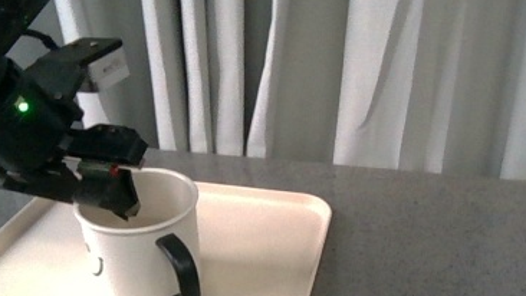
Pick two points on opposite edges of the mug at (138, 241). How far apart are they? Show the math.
True size ≈ 8.1 cm
Opposite edges: (86, 243), (196, 240)
Size in pixels = sqrt((196 - 86)^2 + (243 - 240)^2) = 110 px
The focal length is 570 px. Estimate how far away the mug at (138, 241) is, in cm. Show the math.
Distance = focal length * true size / size in pixels = 570 * 8.1 / 110 = 42.0 cm
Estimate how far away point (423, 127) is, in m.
0.633
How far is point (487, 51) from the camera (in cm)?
58.9
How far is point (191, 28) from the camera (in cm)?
60.6
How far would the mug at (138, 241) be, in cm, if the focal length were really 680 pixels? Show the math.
Distance = focal length * true size / size in pixels = 680 * 8.1 / 110 = 50.1 cm
